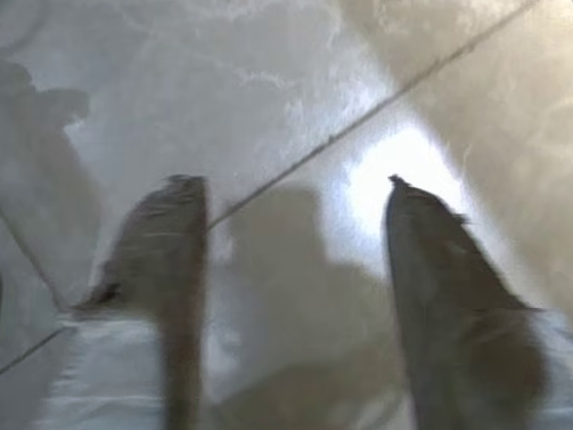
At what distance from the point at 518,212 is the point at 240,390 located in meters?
0.26

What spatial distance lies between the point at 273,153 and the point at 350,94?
0.245 feet

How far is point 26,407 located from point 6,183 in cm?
19.4

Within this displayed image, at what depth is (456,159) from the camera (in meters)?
0.58

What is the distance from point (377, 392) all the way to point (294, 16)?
0.30m

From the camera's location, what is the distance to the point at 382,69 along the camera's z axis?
1.904 feet

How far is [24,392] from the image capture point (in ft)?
2.02

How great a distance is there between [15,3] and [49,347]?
28.7 centimetres

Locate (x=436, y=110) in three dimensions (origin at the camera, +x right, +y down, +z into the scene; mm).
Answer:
(114, -80, 580)

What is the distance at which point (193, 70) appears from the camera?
23.16 inches

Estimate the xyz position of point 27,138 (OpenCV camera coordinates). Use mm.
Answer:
(-216, -63, 603)

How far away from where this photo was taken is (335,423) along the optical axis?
23.22 inches

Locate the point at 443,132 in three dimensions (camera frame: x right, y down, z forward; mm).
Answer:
(120, -62, 581)

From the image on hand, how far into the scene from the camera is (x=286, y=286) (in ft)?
1.94

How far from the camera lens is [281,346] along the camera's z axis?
0.59m

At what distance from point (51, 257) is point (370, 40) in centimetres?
31.3

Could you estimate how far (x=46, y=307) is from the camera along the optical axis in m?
0.61

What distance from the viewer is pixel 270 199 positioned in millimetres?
589
